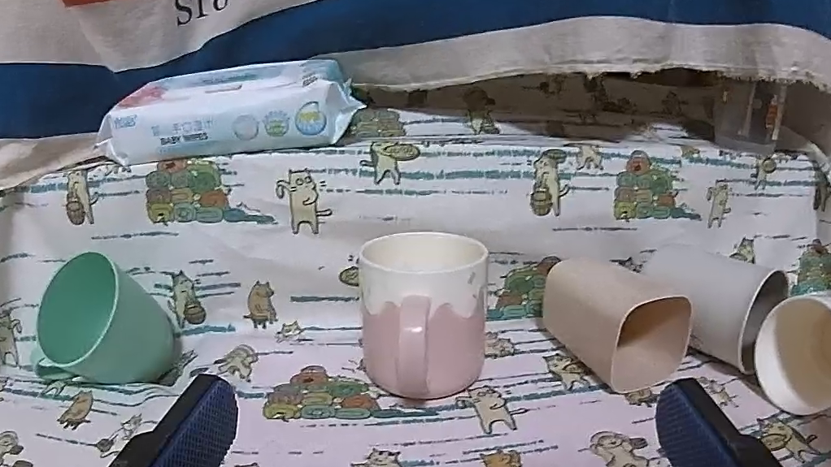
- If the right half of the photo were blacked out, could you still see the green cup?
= yes
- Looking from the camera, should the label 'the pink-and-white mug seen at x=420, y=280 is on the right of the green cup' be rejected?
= no
